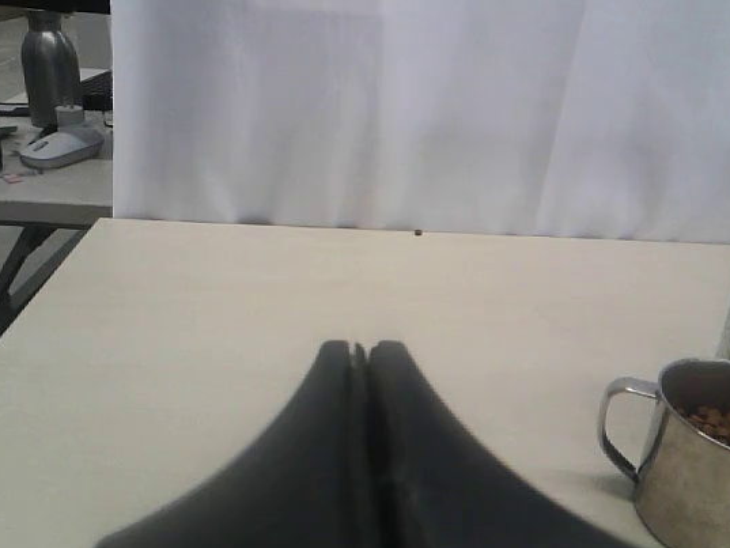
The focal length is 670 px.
Euclidean distance the spot at (620,227) to the white curtain near (415,80) - 27 cm.
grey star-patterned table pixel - Not found.
the spot at (713,144) depth value - 65 cm.
less depth (the spot at (219,129) vs the steel flask) - The spot at (219,129).
the desk near (22,192) depth (from camera) - 75 cm.
farther of the spot at (348,233) and the mouse - The mouse.
